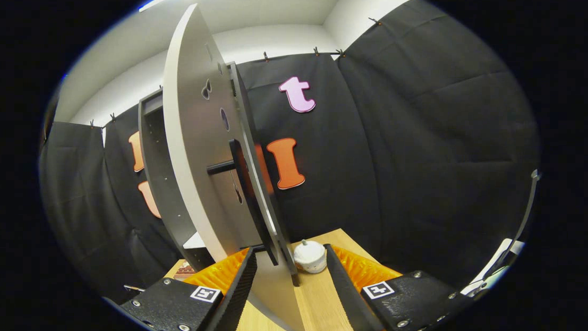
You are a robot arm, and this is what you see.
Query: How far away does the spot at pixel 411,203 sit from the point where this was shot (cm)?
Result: It's 82.0 centimetres away.
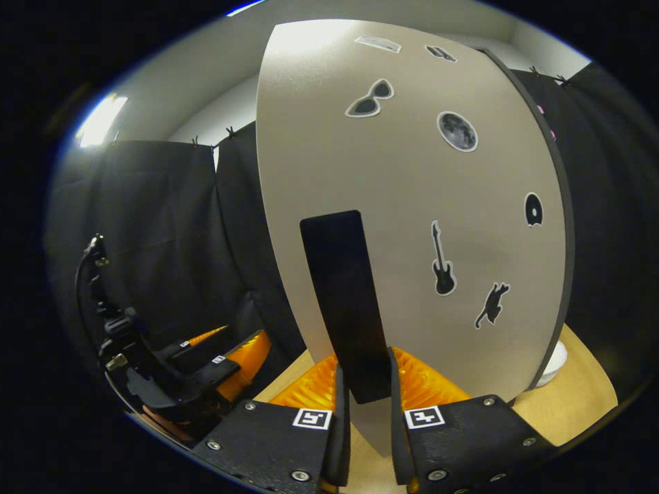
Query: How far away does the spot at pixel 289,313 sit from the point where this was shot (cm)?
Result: It's 77.9 centimetres away.
